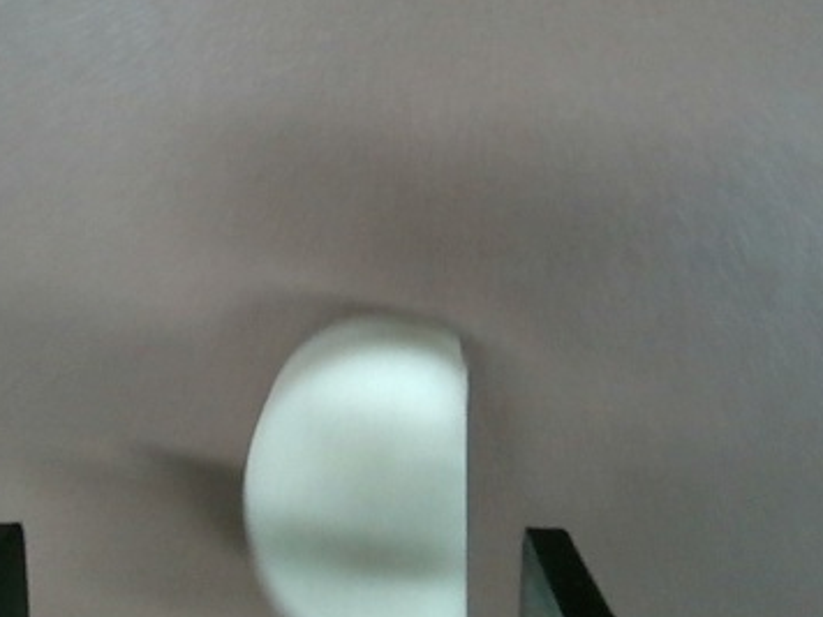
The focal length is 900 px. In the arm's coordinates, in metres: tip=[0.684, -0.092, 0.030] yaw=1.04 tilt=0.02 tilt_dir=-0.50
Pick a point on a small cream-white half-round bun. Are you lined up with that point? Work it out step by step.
Small cream-white half-round bun: at (361, 495)
Going straight down, the gripper lands at: (274, 570)
Gap right in the image ≈ 0.017 m
Gap up in the image ≈ 0.013 m
Image right, in the arm's axes = (cos(yaw), sin(yaw)) = (cos(1.04), sin(1.04)) = (0.506, 0.862)
Image up, in the arm's axes = (-sin(yaw), cos(yaw)) = (-0.862, 0.506)
Move = gap right × image right + gap up × image up = 0.017 × (0.506, 0.862) + 0.013 × (-0.862, 0.506) = (-0.003, 0.021) m
Goal = tip + move = (0.684, -0.092) + (-0.003, 0.021) = (0.681, -0.071) m
Length of the move = √((-0.003)² + 0.021²) = 0.021 m
Lined up (within 0.02 m)? 0.021 ≥ 0.02, so no
